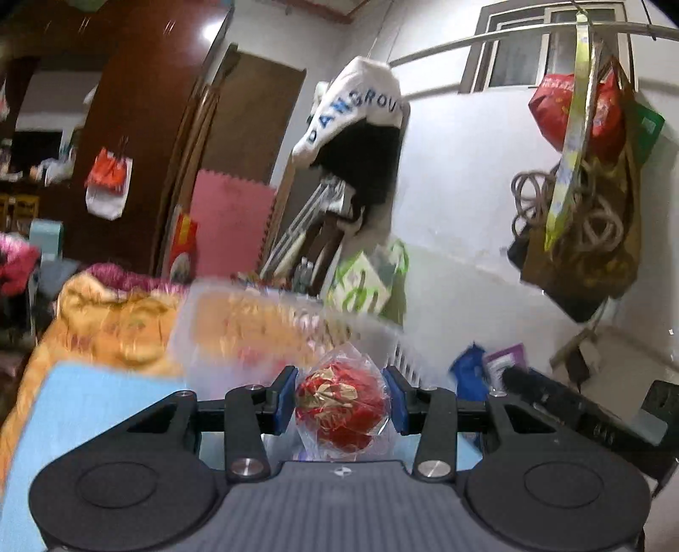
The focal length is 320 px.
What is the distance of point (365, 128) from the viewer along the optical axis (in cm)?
123.7

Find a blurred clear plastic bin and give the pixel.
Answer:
(255, 323)

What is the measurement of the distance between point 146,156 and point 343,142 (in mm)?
1523

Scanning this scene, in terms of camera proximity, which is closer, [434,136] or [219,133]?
[434,136]

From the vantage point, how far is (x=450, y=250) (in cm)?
104.2

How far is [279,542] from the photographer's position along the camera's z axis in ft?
0.129

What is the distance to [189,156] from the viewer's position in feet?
7.087

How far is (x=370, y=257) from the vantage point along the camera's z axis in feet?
4.088

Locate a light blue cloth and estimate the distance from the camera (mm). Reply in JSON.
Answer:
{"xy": [85, 408], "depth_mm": 234}

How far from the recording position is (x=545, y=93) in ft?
1.709

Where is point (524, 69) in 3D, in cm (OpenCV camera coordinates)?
(73.0, -91.8, 83.3)

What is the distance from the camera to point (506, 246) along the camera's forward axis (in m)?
0.835

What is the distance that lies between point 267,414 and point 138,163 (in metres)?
2.375

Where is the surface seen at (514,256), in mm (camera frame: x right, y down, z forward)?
(378, -99, 607)

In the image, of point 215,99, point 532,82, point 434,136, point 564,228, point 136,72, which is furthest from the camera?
point 215,99

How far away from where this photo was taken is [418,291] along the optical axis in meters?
1.154

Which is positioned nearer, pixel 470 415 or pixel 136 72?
pixel 470 415

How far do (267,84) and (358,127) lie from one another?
178.6 cm

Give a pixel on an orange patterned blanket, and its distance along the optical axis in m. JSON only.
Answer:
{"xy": [106, 323], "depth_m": 0.788}

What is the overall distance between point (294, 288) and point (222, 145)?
1599 mm
